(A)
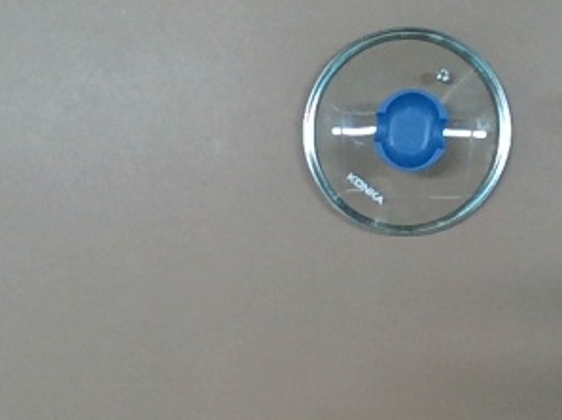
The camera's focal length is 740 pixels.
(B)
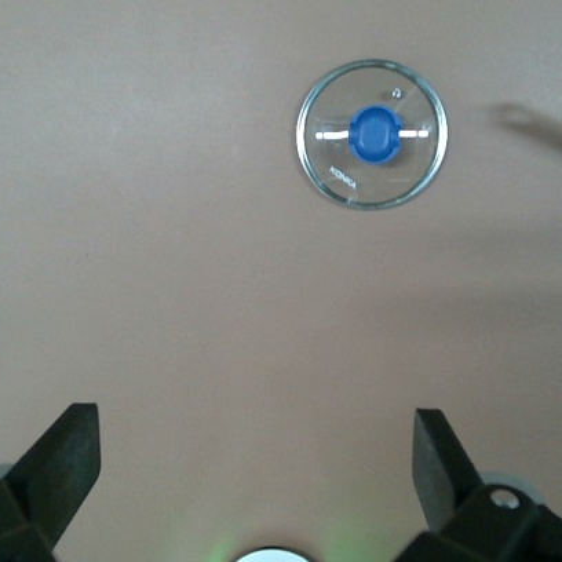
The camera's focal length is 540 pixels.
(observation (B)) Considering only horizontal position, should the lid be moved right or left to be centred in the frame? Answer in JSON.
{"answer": "left"}
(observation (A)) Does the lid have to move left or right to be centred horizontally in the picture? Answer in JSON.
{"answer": "left"}
